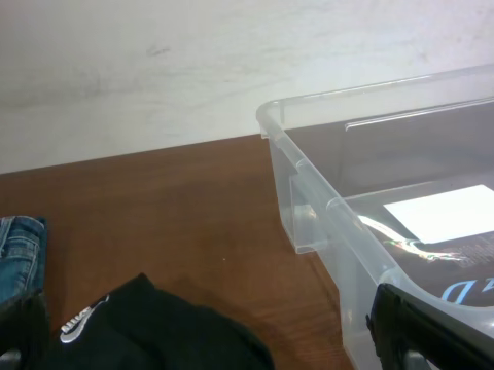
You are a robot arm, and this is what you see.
If the end effector should aim straight at the white logo at (73,328), what in-plane move is needed? I need it in centimeters. Reply in plain English.
Answer:
To line the gripper up with the white logo at (73,328), it should move 9.7 centimeters left and 12.0 centimeters down.
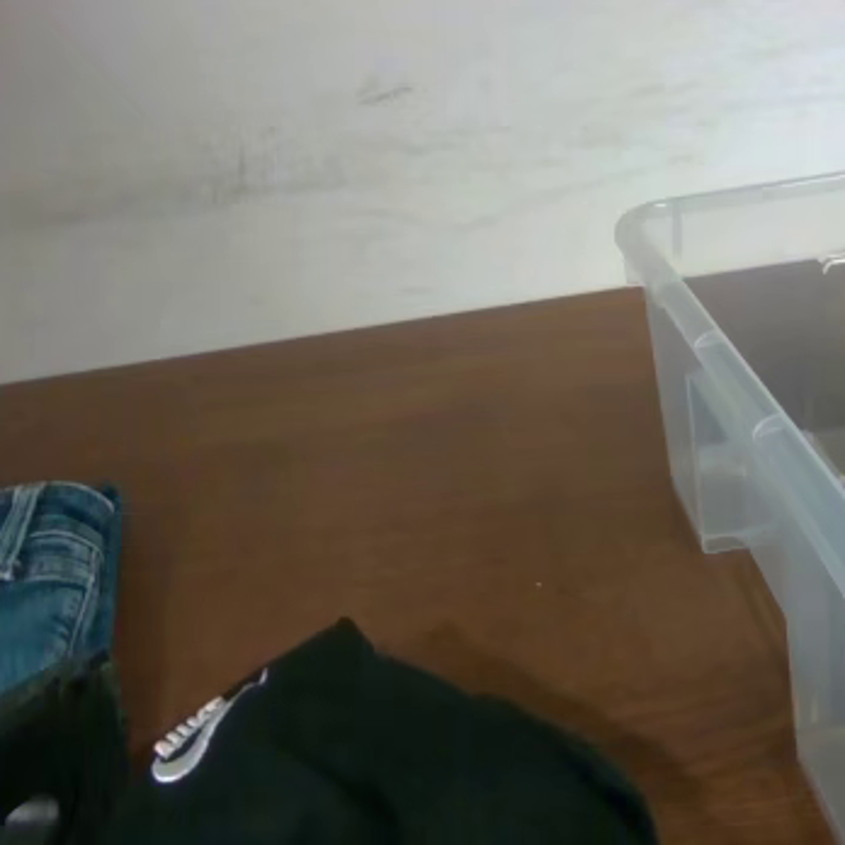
If the end effector should aim straight at the white logo at (183,746), what in-plane move is needed? I need it in centimeters. Reply in plain English.
Answer:
To line the gripper up with the white logo at (183,746), it should move 9.8 centimeters left and 12.1 centimeters down.
